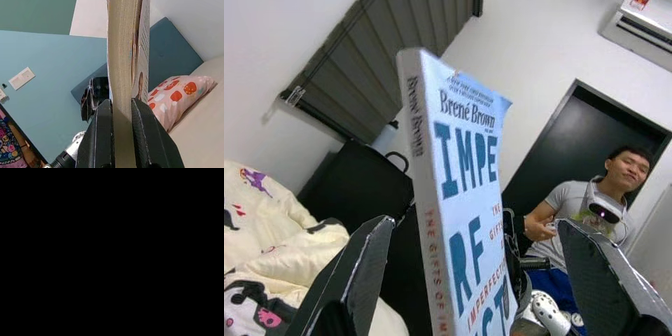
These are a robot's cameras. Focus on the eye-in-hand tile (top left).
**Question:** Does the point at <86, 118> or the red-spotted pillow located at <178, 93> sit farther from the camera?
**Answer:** The red-spotted pillow located at <178, 93>.

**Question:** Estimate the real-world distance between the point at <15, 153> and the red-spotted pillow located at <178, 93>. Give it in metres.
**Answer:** 1.103 m.

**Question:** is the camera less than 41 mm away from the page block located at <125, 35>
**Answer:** Nope.

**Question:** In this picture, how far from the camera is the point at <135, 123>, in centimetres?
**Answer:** 8.9 cm.

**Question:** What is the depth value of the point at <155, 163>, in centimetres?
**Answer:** 6.7 cm.

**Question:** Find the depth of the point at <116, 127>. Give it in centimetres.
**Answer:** 9.7 cm.

